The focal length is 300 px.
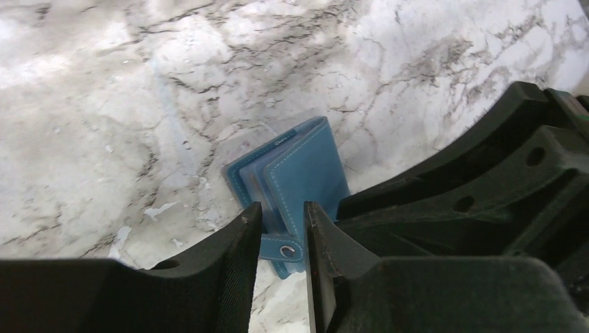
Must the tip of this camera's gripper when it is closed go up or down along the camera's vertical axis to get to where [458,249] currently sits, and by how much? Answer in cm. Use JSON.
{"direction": "down", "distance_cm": 2.2}

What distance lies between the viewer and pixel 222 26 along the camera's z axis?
0.176 m

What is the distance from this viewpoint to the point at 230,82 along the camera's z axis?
7.31 inches

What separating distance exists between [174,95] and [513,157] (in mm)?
169

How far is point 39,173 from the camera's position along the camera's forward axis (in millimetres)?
148

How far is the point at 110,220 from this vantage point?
16.8 centimetres

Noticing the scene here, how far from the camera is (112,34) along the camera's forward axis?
5.91 inches

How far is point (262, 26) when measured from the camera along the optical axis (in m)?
0.188

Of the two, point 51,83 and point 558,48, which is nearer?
point 51,83

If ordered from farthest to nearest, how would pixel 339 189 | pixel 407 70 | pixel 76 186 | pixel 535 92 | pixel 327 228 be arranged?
pixel 407 70
pixel 339 189
pixel 76 186
pixel 535 92
pixel 327 228

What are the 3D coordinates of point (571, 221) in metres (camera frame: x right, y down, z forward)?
(0.103, 0.019, 0.112)

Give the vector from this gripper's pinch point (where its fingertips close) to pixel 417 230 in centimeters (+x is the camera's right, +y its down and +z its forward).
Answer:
(6.9, 1.3, 0.6)

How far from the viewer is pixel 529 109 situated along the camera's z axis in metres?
0.132

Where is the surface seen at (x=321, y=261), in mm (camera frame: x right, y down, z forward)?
(6, 23, 78)

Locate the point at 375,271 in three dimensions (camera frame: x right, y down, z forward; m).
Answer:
(0.009, 0.012, 0.036)

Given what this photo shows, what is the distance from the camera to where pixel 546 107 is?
13.1 centimetres

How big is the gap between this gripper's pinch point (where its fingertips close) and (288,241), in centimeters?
4.6

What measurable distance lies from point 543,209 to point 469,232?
37mm

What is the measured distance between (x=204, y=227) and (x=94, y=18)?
0.424ft

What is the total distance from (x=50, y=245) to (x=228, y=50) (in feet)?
0.474

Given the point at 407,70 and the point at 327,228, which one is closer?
the point at 327,228

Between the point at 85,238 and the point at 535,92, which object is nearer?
the point at 535,92

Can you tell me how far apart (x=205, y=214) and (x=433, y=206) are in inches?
5.36

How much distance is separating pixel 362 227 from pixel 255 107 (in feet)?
0.332

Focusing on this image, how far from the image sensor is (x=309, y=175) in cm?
19.5

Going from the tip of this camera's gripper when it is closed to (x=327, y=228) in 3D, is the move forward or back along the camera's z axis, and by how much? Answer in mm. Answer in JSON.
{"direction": "back", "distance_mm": 45}

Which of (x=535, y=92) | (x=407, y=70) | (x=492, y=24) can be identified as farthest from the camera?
(x=492, y=24)
